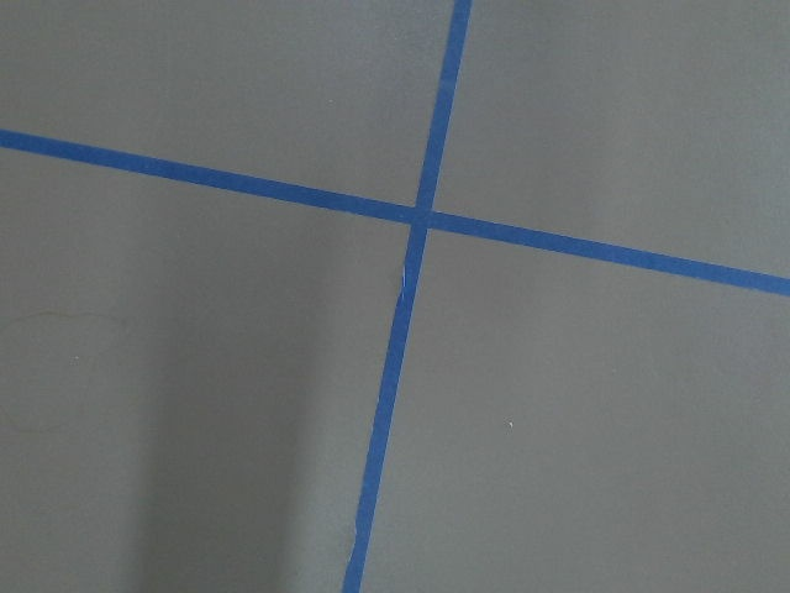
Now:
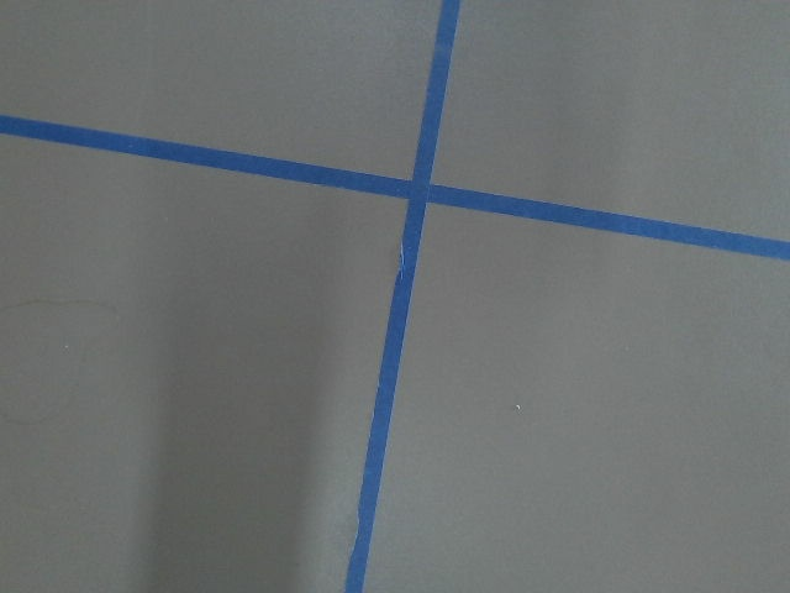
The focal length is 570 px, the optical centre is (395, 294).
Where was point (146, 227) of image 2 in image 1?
[158, 245]
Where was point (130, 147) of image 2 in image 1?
[145, 168]
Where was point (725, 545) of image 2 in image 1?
[703, 560]
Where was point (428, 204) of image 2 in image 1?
[430, 230]
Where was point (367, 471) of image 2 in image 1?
[365, 484]
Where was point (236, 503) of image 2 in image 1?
[237, 513]
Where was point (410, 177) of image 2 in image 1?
[413, 204]
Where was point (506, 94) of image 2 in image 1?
[505, 129]
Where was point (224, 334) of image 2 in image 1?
[230, 349]
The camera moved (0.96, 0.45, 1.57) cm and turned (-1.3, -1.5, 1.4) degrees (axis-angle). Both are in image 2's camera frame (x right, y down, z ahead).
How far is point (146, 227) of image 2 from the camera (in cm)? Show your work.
In image 1: (158, 245)
Lens distortion: small
Corrected for the turn = (158, 245) rotated by (1.3, 1.5, -1.4) degrees = (174, 238)
Shift in x = 174 - 146 = 28 px
Pixels from centre = 174 - 395 = -221 px
Depth = (focal length * move right - pixels from centre * move ahead) / shift = (570 * 0.96 - (-221) * 1.57) / 28 = (547.2 - (-346.97)) / 28 = 894.17 / 28 = 31.9 cm
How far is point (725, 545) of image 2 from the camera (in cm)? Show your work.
In image 1: (703, 560)
Lens distortion: small
Corrected for the turn = (703, 560) rotated by (1.3, 1.5, -1.4) degrees = (726, 540)
Shift in y = 540 - 545 = -5 px, too small to triangulate
Estimated depth ≈ 32.2 cm
